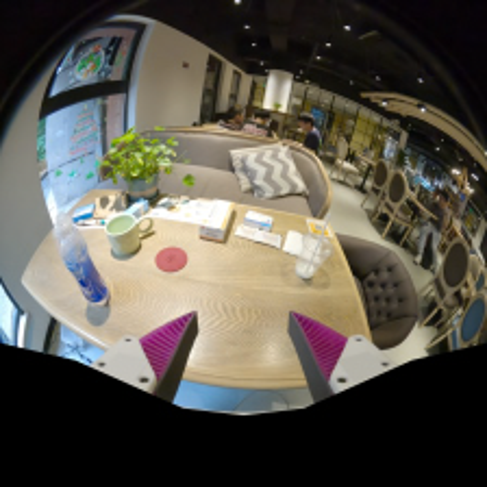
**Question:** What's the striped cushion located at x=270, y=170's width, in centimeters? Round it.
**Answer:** 46 centimeters.

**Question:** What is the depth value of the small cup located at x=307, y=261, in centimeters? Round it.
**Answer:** 49 centimeters.

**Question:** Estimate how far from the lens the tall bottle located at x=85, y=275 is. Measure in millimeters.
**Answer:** 296 millimeters.

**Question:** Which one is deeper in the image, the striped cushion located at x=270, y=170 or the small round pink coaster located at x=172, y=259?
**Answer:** The striped cushion.

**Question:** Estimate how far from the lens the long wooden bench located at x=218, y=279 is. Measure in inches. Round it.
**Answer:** 19 inches.

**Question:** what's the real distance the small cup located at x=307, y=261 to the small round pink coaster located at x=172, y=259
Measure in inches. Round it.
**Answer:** 15 inches.

